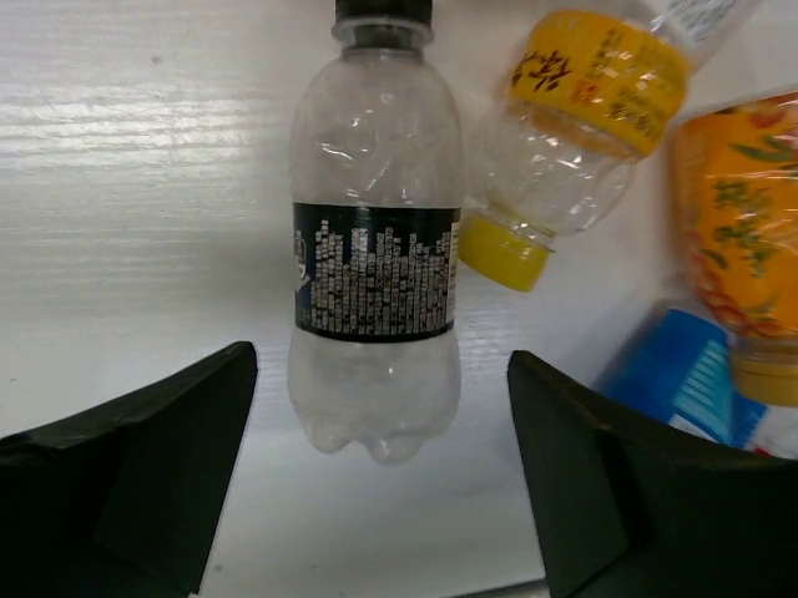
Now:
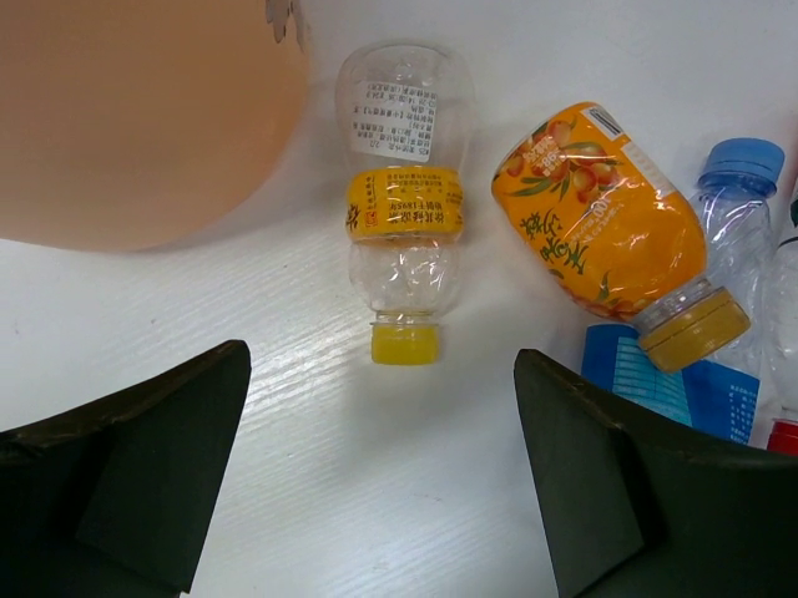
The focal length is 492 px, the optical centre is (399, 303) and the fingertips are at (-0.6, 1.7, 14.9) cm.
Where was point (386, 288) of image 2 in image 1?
[527, 183]
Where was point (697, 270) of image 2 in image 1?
out of view
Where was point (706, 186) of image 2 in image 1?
out of view
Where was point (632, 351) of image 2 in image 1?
[717, 359]
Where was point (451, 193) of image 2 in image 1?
[676, 106]
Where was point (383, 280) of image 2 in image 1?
[529, 173]
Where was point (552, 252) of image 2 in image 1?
[737, 238]
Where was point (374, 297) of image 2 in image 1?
[505, 186]
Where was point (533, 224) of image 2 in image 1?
[731, 194]
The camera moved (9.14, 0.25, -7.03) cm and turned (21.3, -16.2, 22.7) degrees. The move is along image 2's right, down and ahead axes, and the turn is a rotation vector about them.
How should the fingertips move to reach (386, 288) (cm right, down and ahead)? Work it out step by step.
In image 1: (527, 183)
Lens distortion: small
Corrected for the turn = (527, 183) rotated by (-21.3, 16.2, -22.7) degrees = (654, 290)
Shift in x = 654 − 386 = 268 px
Pixels from centre = 654 − 399 = 255 px
Depth = (focal length × move right − pixels from centre × move ahead) ÷ shift = (492 × 9.14 − 255 × (-7.03)) ÷ 268 = (4496.88 − (-1792.65)) ÷ 268 = 6289.53 ÷ 268 = 23.5 cm
Right of the camera = (x − centre x) × depth ÷ focal length = (386 − 399) × 23.5 ÷ 492 = -0.6 cm
Down from the camera = (y − centre y) × depth ÷ focal length = (288 − 303) × 23.5 ÷ 492 = -0.7 cm
From the fingertips = (right, down, depth) − fingertips = (-0.6, -0.7, 23.5) − (-0.6, 1.7, 14.9) = (0.0, -2.4, 8.6) cm
Is that point where the fingertips would close? no
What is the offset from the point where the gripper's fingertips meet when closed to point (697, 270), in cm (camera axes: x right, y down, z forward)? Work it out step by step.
In image 1: out of view, so can't triangulate
Estimated depth ≈ 19.5 cm
Right of the camera ≈ 12.0 cm
Down from the camera ≈ -1.3 cm
From the fingertips = (right, down, depth) − fingertips = (12.0, -1.3, 19.5) − (-0.6, 1.7, 14.9) = (12.6, -3.0, 4.6) cm
Is that point where the fingertips would close? no
